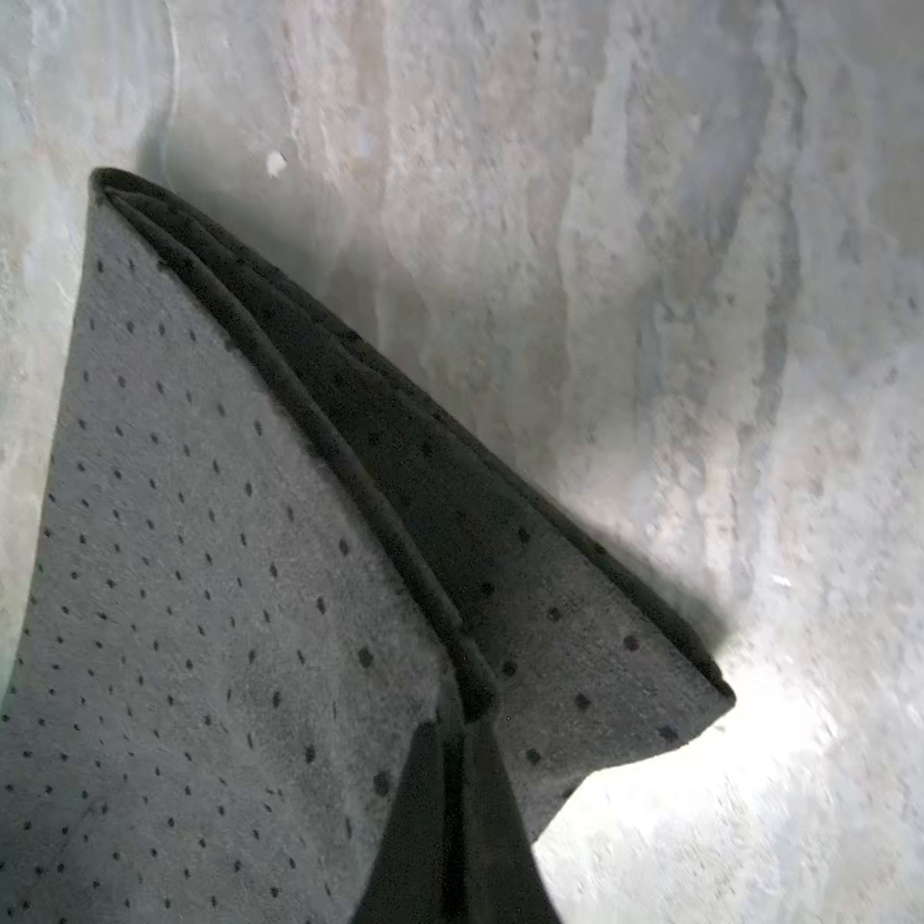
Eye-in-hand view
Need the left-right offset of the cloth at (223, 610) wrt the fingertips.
That's 0.085m to the left.
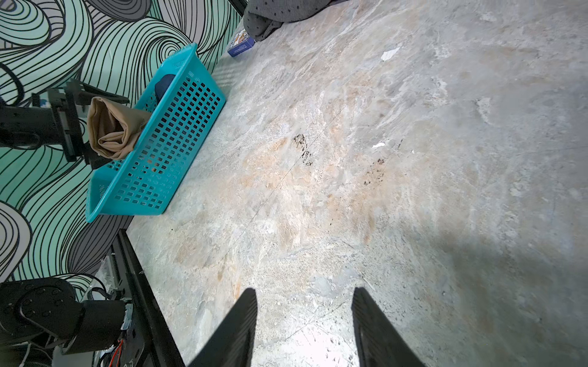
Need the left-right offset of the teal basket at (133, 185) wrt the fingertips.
That's 0.296m to the left.
